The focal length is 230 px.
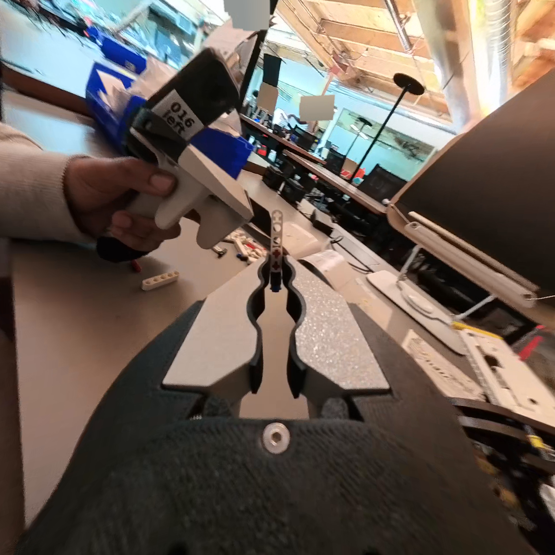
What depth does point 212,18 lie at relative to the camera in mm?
3949

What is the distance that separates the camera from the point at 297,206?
739 mm

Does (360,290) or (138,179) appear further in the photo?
(360,290)

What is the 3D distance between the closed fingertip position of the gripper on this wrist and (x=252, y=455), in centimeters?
11.7

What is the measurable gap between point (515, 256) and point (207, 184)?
462 mm

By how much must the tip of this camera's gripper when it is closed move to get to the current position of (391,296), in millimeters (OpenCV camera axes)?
(239, 55, 334)

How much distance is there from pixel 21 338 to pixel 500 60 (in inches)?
189.30

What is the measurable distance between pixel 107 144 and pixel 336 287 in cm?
49.5

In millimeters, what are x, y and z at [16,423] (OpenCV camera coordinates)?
(-133, 74, 118)

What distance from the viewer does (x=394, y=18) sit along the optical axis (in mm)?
3664

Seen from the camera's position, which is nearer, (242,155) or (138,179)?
(138,179)

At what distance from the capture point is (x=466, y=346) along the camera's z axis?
234mm

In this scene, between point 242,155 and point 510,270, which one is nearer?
point 510,270

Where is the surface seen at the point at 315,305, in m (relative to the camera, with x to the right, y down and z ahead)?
(0.015, 0.011, 0.093)

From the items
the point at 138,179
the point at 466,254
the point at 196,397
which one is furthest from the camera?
the point at 466,254

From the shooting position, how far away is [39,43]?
734mm

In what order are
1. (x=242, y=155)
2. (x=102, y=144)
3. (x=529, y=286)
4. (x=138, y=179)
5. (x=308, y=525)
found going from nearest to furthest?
(x=308, y=525) → (x=138, y=179) → (x=529, y=286) → (x=102, y=144) → (x=242, y=155)

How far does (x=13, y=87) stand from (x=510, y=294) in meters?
0.930

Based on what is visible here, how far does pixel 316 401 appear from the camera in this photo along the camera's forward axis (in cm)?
7.3

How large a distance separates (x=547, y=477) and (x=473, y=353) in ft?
0.343

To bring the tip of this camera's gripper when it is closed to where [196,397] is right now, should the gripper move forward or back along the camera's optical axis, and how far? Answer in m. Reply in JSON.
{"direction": "back", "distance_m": 0.091}

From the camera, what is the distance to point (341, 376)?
67 millimetres

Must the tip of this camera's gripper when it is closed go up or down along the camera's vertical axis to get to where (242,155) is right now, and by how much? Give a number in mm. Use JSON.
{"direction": "up", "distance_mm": 286}

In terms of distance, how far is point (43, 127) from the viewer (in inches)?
14.53

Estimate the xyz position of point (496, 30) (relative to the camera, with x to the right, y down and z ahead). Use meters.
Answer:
(2.341, -2.641, 2.490)

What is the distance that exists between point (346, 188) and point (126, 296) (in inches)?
82.55

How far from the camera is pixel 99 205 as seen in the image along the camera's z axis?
192 mm
